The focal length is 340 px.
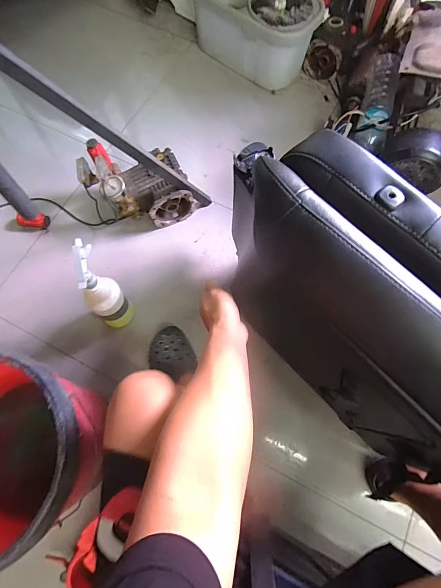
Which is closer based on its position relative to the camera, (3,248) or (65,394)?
(65,394)

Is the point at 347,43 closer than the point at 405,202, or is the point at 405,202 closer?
the point at 405,202

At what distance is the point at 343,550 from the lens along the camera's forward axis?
75.4 centimetres

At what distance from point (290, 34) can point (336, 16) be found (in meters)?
0.27

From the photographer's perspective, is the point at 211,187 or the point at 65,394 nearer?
the point at 65,394

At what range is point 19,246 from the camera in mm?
1065

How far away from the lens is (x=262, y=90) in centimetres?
123.7

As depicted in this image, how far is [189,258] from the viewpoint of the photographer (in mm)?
1008

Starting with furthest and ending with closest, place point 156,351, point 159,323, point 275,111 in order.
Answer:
1. point 275,111
2. point 159,323
3. point 156,351

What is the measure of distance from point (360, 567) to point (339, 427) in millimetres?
420

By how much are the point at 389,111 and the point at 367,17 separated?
39.1 centimetres

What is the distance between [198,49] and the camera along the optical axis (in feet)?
4.30

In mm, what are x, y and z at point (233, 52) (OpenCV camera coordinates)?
(47, -877, 1228)

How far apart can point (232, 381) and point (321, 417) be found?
1.862 feet

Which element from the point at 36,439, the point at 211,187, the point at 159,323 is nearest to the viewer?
the point at 36,439

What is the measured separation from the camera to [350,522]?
30.71 inches

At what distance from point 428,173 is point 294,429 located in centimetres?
79.0

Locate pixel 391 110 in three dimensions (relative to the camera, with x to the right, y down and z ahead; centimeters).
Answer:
(55.8, -59.8, 110.3)

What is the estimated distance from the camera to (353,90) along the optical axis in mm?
1156

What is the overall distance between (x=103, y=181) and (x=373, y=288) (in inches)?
29.68

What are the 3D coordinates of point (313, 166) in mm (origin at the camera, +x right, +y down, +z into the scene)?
(148, -202, 536)

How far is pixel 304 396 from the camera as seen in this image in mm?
887

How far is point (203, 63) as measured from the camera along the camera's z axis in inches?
51.30
